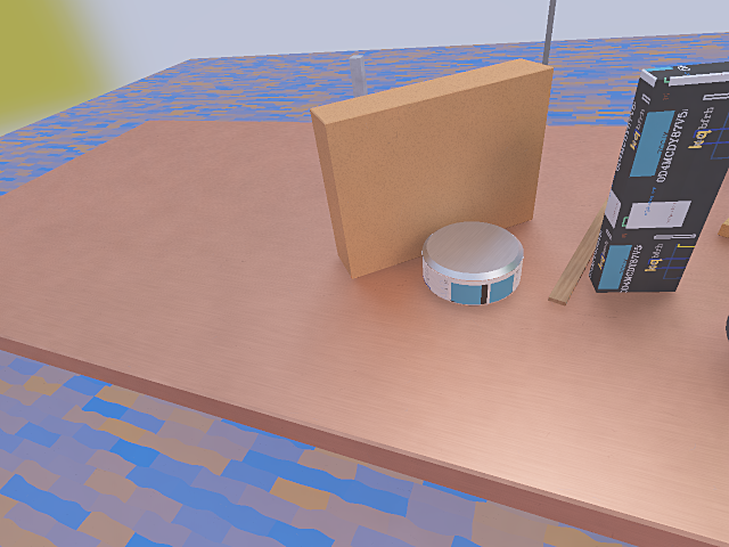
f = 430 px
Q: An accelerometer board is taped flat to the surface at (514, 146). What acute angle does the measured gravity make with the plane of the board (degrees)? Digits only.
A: 0
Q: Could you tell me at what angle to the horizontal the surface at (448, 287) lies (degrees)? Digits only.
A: 90
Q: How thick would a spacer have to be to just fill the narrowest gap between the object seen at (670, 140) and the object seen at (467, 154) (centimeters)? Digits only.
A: 9.7
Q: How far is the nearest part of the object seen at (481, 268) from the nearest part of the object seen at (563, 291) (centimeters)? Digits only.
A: 2.6
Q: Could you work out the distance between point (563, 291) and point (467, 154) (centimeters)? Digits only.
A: 14.2
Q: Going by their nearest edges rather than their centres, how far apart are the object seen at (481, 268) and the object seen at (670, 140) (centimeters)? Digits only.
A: 5.7
